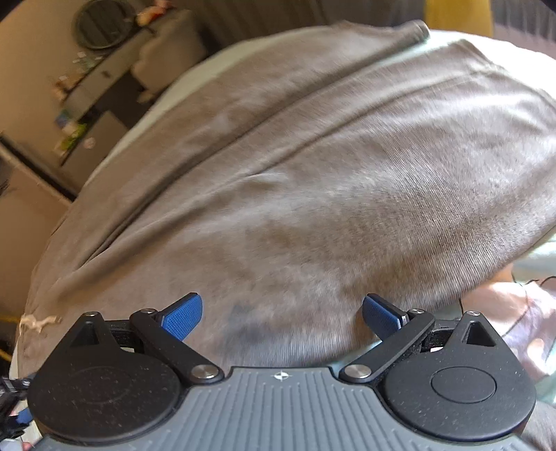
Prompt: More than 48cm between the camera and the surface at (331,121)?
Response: No

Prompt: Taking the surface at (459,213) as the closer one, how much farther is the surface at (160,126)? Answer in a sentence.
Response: The extra depth of the surface at (160,126) over the surface at (459,213) is 27.0cm.

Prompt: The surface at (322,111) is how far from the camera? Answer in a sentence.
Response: From the lens, the surface at (322,111) is about 23.9cm away.

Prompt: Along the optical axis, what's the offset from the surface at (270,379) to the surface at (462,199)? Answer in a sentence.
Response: Subtracting the depth of the surface at (270,379) from that of the surface at (462,199) gives 7.8cm.

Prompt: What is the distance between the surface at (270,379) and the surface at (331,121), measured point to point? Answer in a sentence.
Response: Going straight from the surface at (270,379) to the surface at (331,121) covers 22.5cm.

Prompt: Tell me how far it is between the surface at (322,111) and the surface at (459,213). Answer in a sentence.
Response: The straight-line distance between the surface at (322,111) and the surface at (459,213) is 17.2cm.

